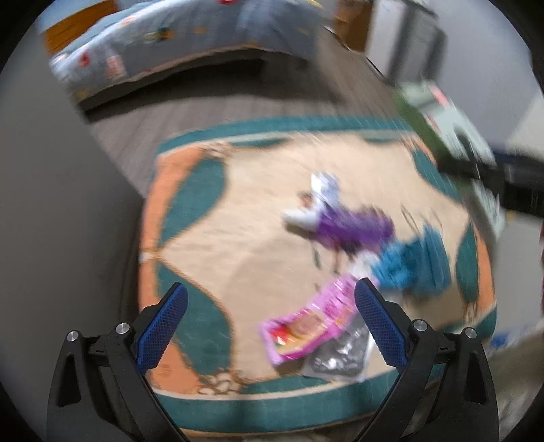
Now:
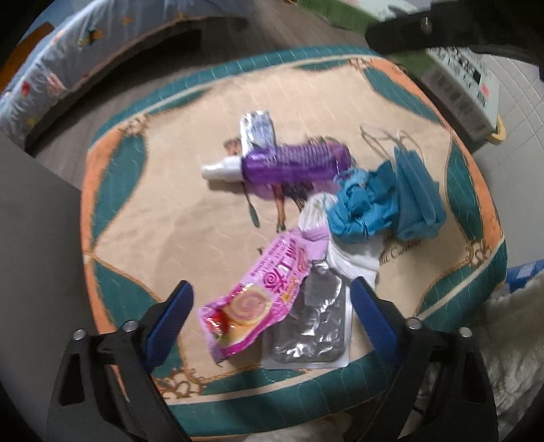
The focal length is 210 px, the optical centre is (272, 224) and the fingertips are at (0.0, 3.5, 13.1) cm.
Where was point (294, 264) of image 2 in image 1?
[348, 301]
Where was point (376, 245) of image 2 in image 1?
[397, 295]
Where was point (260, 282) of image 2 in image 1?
[322, 309]
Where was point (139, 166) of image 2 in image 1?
[219, 190]
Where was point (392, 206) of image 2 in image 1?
[416, 271]
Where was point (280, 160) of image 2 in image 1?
[345, 222]
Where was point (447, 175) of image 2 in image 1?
[458, 251]
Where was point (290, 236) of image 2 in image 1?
[346, 280]
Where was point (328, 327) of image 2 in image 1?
[357, 350]
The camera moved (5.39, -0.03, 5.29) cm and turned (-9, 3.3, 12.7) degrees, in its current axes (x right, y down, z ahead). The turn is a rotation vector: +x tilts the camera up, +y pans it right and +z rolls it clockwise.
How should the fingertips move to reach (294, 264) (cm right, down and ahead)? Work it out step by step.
Match in image 1: (348, 301)
Lens distortion: too large to triangulate
Depth by eye ≈ 13.6 cm
Right of the camera = (x - centre x) × depth / focal length = (294 - 272) × 13.6 / 210 = 1.4 cm
Down from the camera = (y - centre y) × depth / focal length = (264 - 224) × 13.6 / 210 = 2.6 cm
From the fingertips = (right, down, depth) - fingertips = (1.4, 2.6, 13.6) - (0.0, 3.5, 13.1) = (1.4, -0.9, 0.5) cm
If I closed now, would that point be between the fingertips? maybe
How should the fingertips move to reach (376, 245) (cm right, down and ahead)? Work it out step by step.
Match in image 1: (397, 295)
Lens distortion: too large to triangulate
Depth by eye ≈ 15.1 cm
Right of the camera ≈ 8.2 cm
Down from the camera ≈ 1.6 cm
From the fingertips = (right, down, depth) - fingertips = (8.2, 1.6, 15.1) - (0.0, 3.5, 13.1) = (8.2, -1.9, 2.0) cm
If I closed now, would that point be between the fingertips? no
